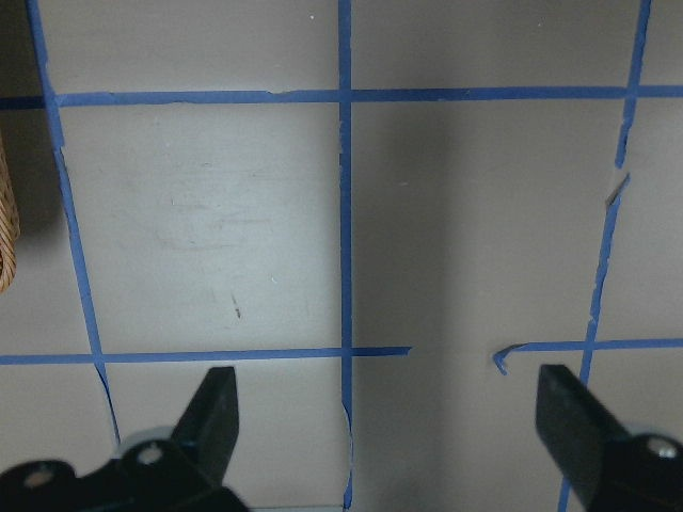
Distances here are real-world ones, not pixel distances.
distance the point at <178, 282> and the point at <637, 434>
0.41 metres
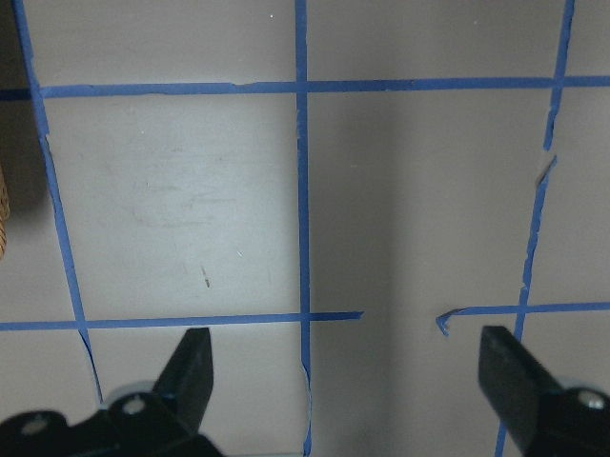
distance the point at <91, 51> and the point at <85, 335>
0.29 metres
